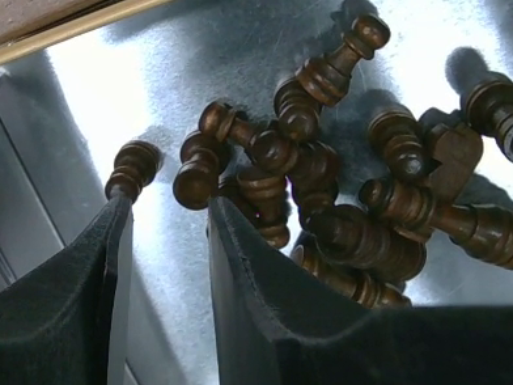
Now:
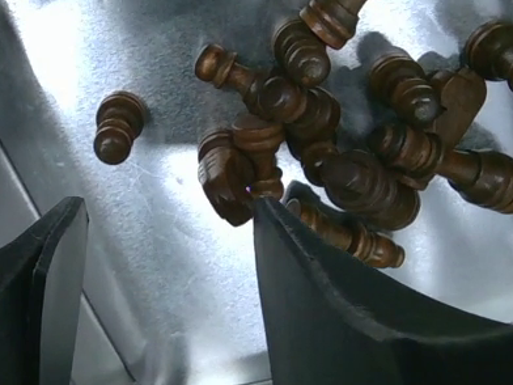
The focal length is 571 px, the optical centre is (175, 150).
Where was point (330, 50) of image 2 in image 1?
[325, 107]
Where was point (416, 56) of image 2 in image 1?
[419, 112]
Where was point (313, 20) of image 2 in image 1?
[306, 79]
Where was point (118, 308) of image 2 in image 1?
[141, 343]
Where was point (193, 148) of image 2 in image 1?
hidden
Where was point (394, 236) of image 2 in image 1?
[404, 288]
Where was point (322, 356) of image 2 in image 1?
on the gripper
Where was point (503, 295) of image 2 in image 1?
out of view
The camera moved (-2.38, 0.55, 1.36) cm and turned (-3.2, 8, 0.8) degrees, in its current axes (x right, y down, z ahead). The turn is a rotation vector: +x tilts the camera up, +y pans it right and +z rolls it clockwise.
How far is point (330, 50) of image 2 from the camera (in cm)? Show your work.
In image 1: (325, 107)
Lens distortion: small
Without the rotation = (325, 107) rotated by (3.2, -8, -0.8) degrees = (242, 75)
Disparity in x = 242 − 330 = -88 px
Pixels from centre = 242 − 175 = 67 px
Depth = (focal length × move right − pixels from centre × move ahead) / disparity = (571 × (-2.38) − 67 × 1.36) / (-88) = (-1358.98 − 91.12) / (-88) = -1450.1 / (-88) = 16.5 cm
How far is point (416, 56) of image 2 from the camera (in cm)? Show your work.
In image 1: (419, 112)
Lens distortion: small
Without the rotation = (419, 112) rotated by (3.2, -8, -0.8) degrees = (330, 80)
Disparity in x = 330 − 416 = -86 px
Pixels from centre = 330 − 175 = 155 px
Depth = (focal length × move right − pixels from centre × move ahead) / disparity = (571 × (-2.38) − 155 × 1.36) / (-86) = (-1358.98 − 210.8) / (-86) = -1569.78 / (-86) = 18.3 cm
